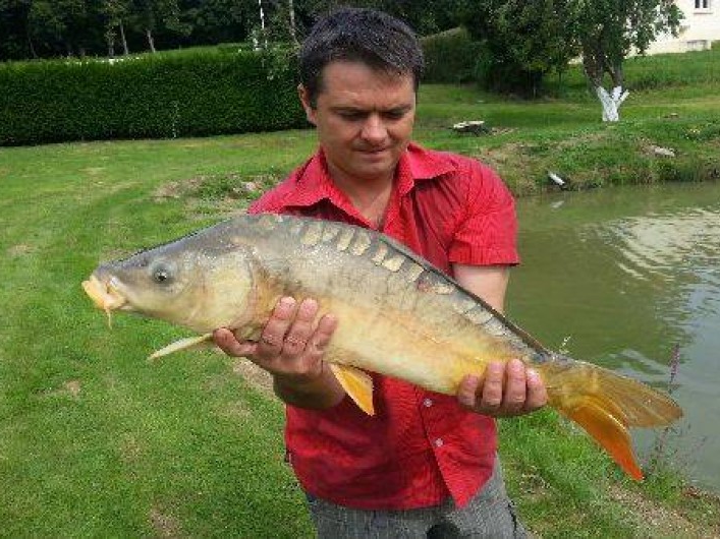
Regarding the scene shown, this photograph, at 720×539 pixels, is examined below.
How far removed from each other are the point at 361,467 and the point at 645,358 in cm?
667

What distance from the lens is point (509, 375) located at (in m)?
2.29

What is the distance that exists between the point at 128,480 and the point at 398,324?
3193 mm

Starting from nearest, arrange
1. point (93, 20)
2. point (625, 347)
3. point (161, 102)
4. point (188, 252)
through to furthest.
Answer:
point (188, 252) → point (625, 347) → point (161, 102) → point (93, 20)

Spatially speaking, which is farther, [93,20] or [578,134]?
[93,20]

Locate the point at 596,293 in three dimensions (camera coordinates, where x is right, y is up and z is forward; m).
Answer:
(3.09, -0.31, 10.58)

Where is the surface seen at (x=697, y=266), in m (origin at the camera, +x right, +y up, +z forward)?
(4.67, 0.04, 11.19)

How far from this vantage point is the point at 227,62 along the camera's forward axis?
75.4ft

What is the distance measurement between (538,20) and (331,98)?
74.5 feet

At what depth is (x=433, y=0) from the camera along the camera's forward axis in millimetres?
24820

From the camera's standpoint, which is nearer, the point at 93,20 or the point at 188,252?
the point at 188,252

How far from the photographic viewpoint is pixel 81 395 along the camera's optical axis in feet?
19.9

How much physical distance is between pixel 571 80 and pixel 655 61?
436cm

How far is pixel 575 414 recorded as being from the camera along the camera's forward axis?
2.37m

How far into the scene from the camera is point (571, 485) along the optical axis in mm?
4705

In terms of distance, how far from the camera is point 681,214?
567 inches

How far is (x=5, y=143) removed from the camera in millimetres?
23131

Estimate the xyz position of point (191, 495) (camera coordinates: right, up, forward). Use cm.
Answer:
(-97, -131, 469)

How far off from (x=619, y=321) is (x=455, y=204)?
7.61m

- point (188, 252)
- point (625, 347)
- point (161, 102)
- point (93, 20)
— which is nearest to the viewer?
point (188, 252)

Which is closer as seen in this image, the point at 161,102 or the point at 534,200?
the point at 534,200

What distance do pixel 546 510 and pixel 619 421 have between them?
2.41m

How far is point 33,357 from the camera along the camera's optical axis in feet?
22.4
